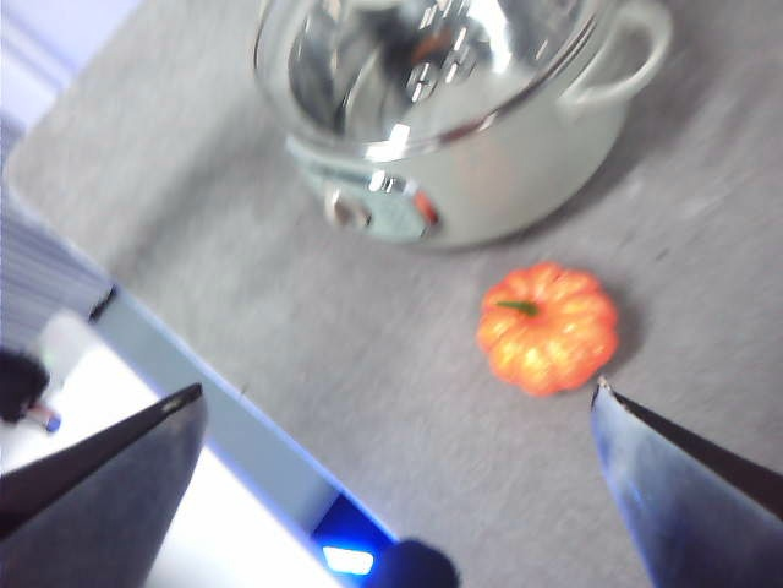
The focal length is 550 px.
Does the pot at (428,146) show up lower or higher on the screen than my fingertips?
higher
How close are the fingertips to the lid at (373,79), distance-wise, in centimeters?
40.2 cm
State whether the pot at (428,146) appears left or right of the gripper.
right
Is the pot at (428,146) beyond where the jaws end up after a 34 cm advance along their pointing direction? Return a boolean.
false
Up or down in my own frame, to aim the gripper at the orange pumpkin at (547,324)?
down
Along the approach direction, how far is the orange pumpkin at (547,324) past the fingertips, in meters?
0.184 m
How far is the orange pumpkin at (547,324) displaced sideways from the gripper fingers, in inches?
right 3.4 in
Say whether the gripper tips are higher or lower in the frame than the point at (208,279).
lower
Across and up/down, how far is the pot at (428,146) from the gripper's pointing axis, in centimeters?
right 1.6 cm and up 3.7 cm
